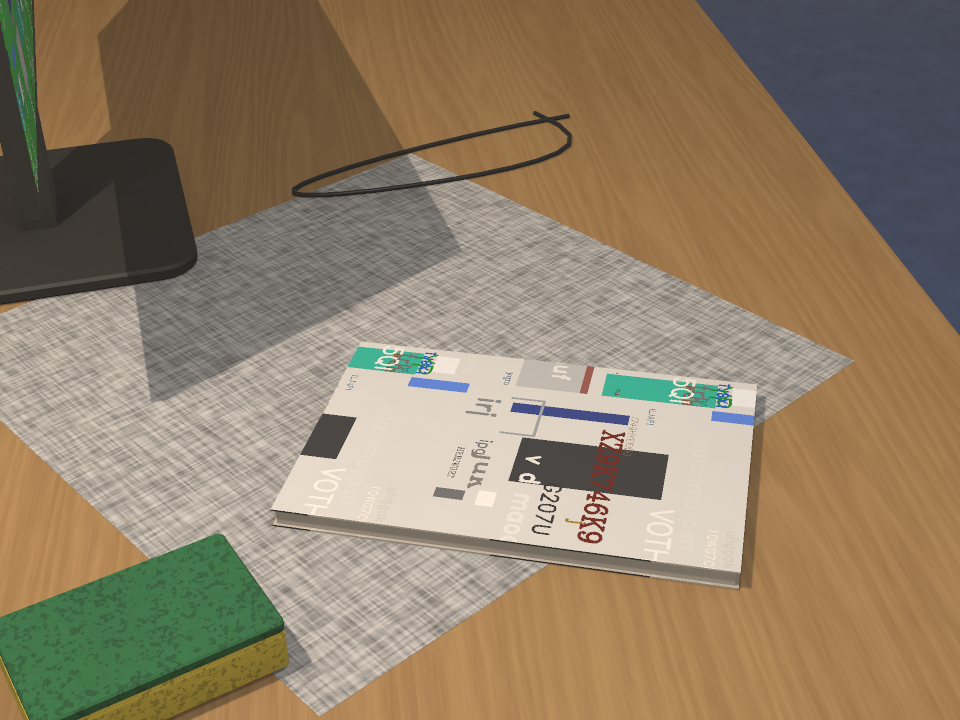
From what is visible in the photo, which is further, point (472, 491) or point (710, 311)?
point (710, 311)

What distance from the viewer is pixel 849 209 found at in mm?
973

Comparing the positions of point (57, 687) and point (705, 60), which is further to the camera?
point (705, 60)

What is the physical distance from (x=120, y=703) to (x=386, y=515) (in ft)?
0.550

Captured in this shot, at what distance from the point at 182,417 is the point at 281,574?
15.1cm

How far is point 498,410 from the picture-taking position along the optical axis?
75.4 cm

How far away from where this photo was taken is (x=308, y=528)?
0.688 meters

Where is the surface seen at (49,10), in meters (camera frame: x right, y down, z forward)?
(-0.434, -0.352, 1.360)

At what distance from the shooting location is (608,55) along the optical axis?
4.045 feet

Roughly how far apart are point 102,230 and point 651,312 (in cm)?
38.7

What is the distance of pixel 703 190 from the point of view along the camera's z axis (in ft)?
3.287

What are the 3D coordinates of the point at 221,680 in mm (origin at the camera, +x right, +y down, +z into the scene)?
(-113, 140, 590)

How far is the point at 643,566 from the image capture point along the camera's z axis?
65.4cm

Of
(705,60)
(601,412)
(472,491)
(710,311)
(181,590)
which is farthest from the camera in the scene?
(705,60)

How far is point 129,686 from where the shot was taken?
0.564 m

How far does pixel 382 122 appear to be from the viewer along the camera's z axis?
43.89 inches

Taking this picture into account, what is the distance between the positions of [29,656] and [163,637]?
0.186ft
